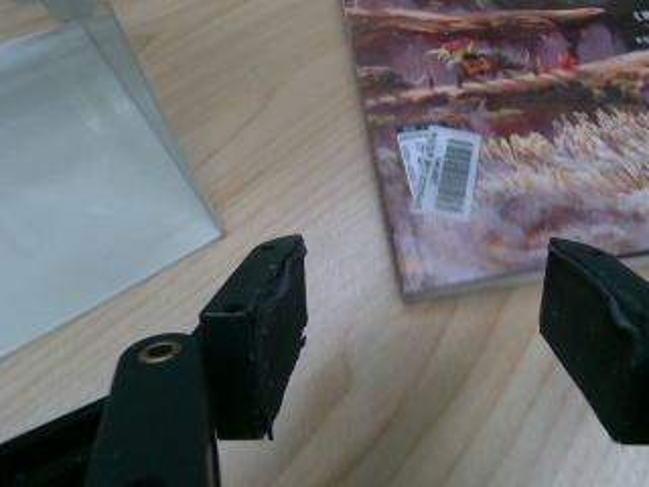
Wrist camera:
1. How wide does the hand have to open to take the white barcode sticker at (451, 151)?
Measured across, the white barcode sticker at (451, 151) comes to 2.0 centimetres.
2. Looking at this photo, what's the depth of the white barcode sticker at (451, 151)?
The distance between the lens and the white barcode sticker at (451, 151) is 15.7 centimetres.
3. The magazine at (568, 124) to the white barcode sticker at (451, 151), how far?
Straight-line distance, the magazine at (568, 124) to the white barcode sticker at (451, 151): 5.0 centimetres.
